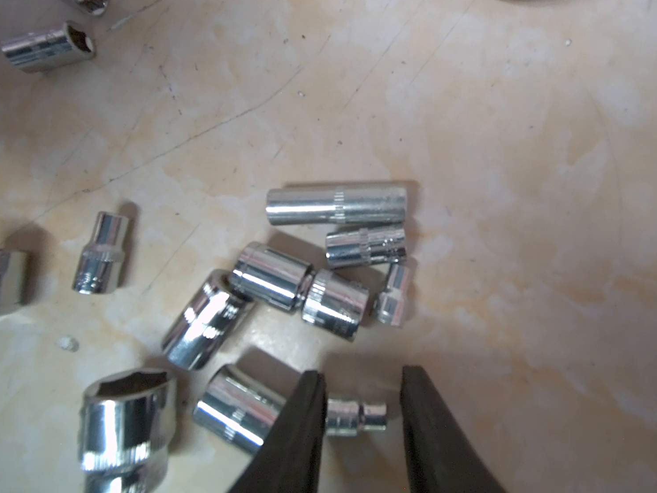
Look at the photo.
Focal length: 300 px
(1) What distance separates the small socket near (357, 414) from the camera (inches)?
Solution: 3.8 inches.
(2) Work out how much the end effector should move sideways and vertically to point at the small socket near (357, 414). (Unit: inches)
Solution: 0.0 inches left; 0.3 inches down.
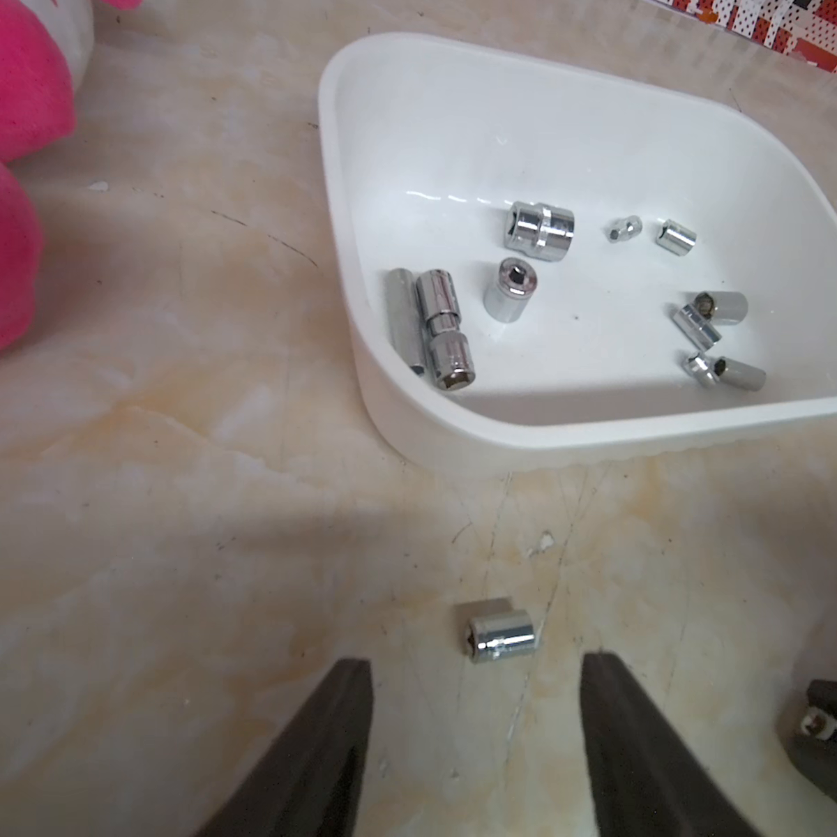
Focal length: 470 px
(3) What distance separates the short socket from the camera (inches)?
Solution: 6.1 inches.
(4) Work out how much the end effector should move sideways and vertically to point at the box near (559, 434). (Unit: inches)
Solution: 0.9 inches right; 1.0 inches up.
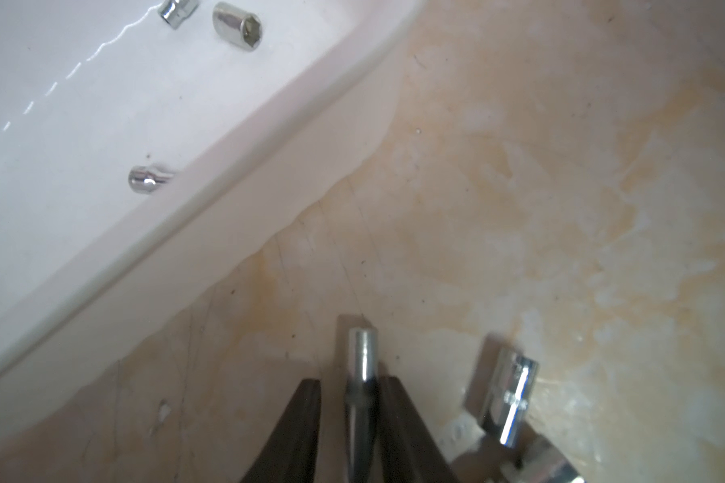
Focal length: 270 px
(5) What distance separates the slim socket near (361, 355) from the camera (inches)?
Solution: 3.7 inches.
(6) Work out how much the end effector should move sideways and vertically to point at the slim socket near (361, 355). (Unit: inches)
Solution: 0.2 inches right; 0.5 inches up.
